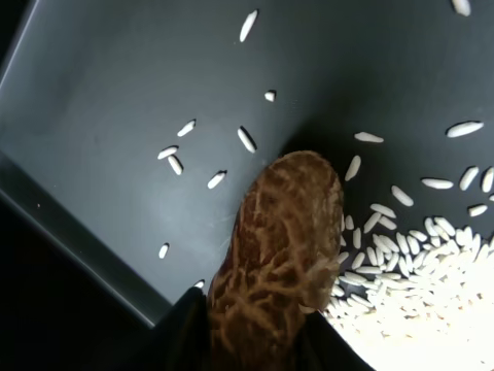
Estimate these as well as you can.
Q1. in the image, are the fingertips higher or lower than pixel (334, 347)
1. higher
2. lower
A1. 1

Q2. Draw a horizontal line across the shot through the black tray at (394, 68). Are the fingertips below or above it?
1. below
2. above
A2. 1

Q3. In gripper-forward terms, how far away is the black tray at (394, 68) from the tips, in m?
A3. 0.006 m

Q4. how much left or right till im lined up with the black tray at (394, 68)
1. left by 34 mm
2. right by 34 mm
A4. 2

